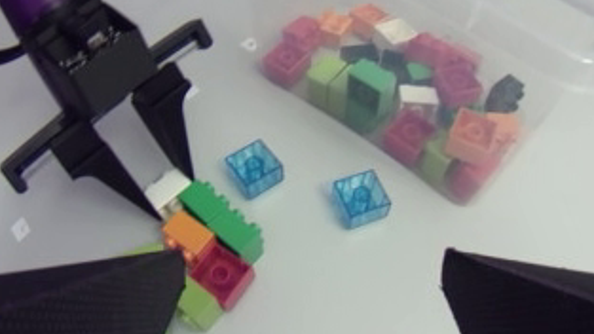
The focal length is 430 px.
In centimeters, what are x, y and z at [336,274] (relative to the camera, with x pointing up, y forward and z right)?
(-7.4, 28.9, 2.7)

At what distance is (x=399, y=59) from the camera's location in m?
0.25

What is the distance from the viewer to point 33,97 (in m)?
0.40

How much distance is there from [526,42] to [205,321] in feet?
0.77

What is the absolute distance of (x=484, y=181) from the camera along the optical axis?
0.907 feet

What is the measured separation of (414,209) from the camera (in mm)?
317

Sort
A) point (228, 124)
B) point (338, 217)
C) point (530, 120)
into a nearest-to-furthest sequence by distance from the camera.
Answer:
point (530, 120) → point (338, 217) → point (228, 124)

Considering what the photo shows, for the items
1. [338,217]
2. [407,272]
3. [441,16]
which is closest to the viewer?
[441,16]

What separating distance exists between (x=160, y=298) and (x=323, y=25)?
23.4 cm

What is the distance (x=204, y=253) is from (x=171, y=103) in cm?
9.8

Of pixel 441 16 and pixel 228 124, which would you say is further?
pixel 228 124

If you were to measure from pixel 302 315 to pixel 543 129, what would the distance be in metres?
0.28

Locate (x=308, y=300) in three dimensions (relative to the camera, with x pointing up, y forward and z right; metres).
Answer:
(-0.089, 0.279, 0.007)

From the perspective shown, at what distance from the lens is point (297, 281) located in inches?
11.29

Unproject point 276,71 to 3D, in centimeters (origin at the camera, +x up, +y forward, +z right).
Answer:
(8.5, 37.6, -1.9)

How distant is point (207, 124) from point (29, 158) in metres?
0.17

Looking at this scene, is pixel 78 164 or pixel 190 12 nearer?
pixel 78 164

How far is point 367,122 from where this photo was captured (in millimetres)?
332

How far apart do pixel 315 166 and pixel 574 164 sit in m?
0.24

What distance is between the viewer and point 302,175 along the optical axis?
33.6cm

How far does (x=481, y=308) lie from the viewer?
3.33 inches

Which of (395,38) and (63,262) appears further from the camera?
(63,262)

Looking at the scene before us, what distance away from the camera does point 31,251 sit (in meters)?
0.30
